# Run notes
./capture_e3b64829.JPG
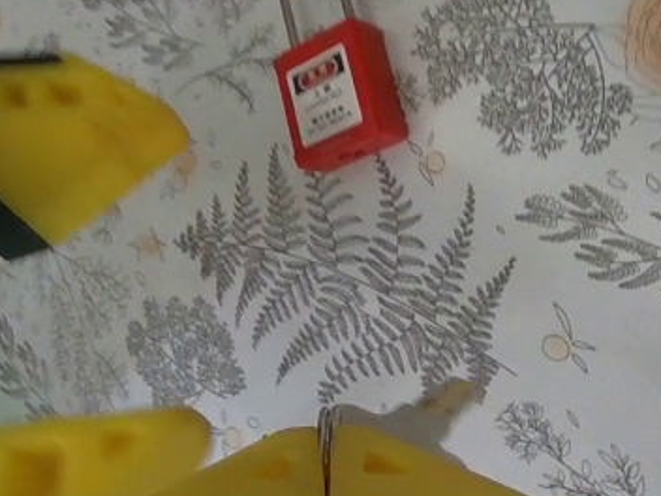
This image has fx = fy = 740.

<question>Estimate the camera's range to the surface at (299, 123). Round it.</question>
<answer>10 inches.</answer>
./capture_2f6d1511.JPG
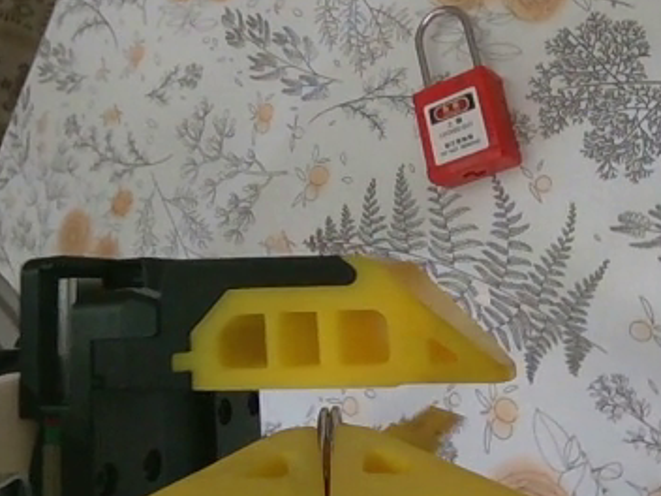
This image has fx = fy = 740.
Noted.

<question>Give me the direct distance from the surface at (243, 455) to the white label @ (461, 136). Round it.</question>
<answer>10 inches.</answer>
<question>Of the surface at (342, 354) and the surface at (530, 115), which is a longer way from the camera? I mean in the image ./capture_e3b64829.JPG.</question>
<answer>The surface at (342, 354).</answer>
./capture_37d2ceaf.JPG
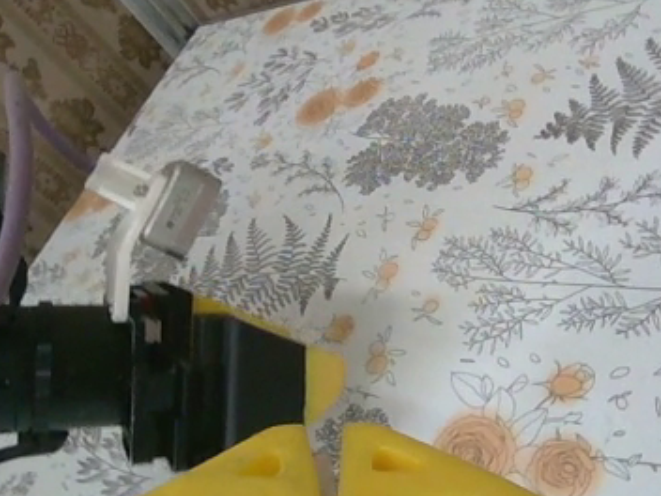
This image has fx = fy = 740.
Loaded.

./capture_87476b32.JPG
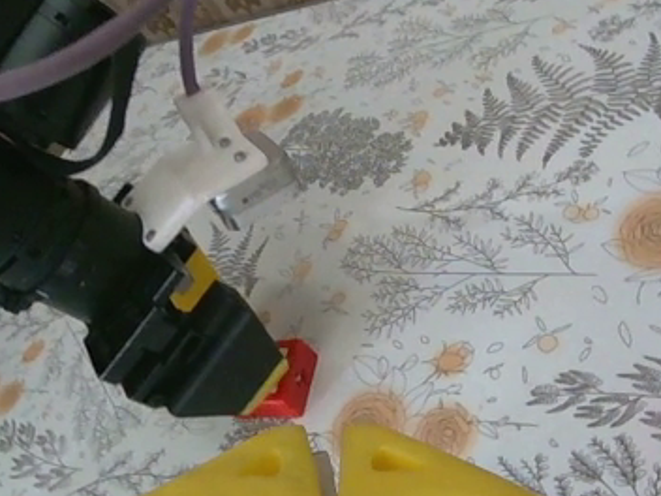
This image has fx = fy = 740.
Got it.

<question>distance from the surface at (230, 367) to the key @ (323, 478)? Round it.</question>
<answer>11 inches.</answer>
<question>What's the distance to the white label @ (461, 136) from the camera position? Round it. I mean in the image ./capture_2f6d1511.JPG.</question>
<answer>13 inches.</answer>
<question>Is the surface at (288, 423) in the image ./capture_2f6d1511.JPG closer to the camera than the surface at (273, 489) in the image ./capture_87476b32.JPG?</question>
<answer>Nope.</answer>
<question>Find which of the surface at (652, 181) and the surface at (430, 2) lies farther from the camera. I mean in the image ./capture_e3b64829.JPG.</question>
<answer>The surface at (430, 2).</answer>
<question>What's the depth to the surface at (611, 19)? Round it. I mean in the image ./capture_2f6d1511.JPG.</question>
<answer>12 inches.</answer>
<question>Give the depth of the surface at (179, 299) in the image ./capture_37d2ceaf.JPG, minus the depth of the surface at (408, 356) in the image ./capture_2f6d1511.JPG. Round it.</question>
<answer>8 inches.</answer>
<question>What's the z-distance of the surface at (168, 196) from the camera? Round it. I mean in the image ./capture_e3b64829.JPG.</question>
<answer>13 inches.</answer>
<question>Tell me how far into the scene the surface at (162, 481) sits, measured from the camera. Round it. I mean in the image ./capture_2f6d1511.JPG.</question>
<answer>6 inches.</answer>
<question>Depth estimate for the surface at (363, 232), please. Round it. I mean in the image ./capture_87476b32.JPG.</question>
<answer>18 inches.</answer>
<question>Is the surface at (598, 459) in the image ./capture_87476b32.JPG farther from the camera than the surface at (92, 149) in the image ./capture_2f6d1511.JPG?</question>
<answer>Nope.</answer>
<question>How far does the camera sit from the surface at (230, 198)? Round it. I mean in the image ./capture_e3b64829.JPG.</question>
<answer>12 inches.</answer>
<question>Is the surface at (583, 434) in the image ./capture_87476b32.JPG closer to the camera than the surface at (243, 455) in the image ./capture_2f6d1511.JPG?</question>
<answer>Nope.</answer>
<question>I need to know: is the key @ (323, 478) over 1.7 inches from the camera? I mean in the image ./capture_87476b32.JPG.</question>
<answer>Yep.</answer>
